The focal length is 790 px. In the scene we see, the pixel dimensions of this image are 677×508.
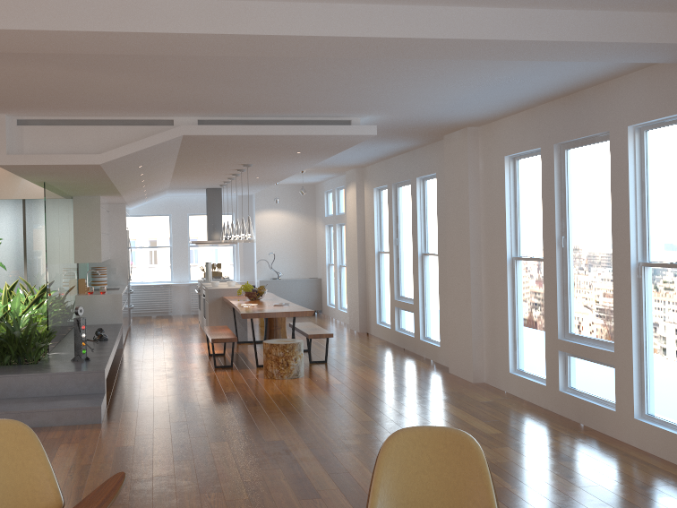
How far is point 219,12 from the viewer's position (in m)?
4.01

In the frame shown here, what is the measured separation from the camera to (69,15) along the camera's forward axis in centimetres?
384

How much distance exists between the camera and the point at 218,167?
34.0ft

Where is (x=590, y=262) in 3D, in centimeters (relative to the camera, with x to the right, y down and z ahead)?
(204, 7, 659)

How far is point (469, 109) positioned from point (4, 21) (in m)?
4.51

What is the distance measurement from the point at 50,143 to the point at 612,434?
525 cm

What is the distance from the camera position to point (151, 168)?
914cm

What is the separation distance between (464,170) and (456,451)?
216 inches

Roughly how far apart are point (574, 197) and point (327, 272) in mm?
9570

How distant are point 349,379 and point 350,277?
4.87m

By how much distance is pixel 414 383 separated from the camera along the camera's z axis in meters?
8.57

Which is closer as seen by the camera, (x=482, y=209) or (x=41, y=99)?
(x=41, y=99)

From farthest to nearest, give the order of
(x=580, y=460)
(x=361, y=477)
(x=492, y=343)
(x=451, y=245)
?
(x=451, y=245)
(x=492, y=343)
(x=580, y=460)
(x=361, y=477)

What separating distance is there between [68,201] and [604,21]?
8.34 metres

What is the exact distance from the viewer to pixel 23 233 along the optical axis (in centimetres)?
1190

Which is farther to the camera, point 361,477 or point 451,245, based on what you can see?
point 451,245

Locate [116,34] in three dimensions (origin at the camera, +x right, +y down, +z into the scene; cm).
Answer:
(-112, -111, 394)

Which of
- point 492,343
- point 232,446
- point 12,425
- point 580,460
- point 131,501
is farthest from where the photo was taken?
point 492,343

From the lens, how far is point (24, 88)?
5608 mm

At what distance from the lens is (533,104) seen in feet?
23.3

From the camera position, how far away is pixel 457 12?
4297mm

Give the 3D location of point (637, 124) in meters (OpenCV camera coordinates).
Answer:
(2.14, -0.93, 5.84)
